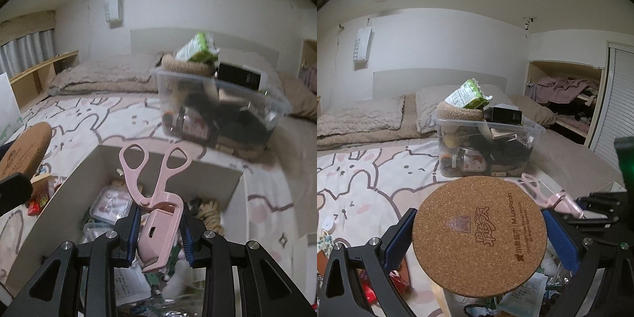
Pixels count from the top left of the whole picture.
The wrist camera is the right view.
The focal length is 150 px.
the surface at [491, 114] camera distance (millimeters): 440
the black box at [506, 114] camera depth (millimeters): 443
farther of the round cork mat at [480, 235] and the surface at [487, 83]: surface at [487, 83]
camera proximity the surface at [496, 280] vs the surface at [416, 183]: surface at [496, 280]
the surface at [572, 77] depth value (millimeters): 1044
the green packet at [469, 95] z-depth (millimeters): 435
the surface at [371, 132] camera range (millimeters): 666
real distance the black box at [506, 114] to the round cork mat at [480, 235] (millimeters): 411
